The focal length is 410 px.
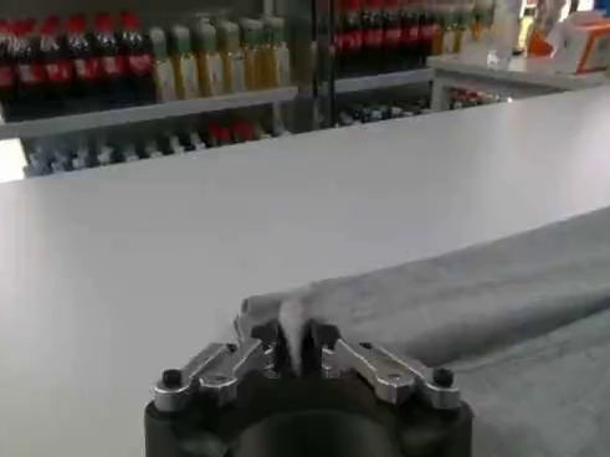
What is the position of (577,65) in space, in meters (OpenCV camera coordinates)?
(0.580, -0.350, 0.933)

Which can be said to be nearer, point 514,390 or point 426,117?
point 514,390

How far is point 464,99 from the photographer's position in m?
1.627

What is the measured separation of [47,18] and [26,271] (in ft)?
3.976

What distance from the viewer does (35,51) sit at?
1.005 meters

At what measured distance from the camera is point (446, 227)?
34.4 centimetres

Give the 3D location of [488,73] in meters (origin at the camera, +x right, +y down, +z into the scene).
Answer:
(0.462, -0.392, 1.081)

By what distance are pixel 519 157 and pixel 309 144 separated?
0.244 meters

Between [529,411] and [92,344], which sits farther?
[92,344]

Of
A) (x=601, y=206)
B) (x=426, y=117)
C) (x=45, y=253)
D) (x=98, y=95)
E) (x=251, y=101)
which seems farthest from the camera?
(x=251, y=101)

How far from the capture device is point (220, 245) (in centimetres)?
32.2

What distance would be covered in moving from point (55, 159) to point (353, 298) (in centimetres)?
130.9

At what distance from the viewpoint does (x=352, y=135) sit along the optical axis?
57.2 centimetres

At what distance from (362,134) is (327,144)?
6.3 centimetres

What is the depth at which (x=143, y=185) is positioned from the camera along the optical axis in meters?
0.433

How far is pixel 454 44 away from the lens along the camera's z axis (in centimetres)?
149.5

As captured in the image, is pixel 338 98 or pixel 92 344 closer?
pixel 92 344

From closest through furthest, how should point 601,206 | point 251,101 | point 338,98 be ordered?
point 601,206, point 251,101, point 338,98

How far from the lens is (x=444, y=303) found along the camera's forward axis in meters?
0.253

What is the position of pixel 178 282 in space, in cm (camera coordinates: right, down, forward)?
(-8.8, 3.8, 27.9)

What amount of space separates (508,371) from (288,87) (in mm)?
1207

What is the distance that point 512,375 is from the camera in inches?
8.67

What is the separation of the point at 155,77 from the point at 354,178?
940mm
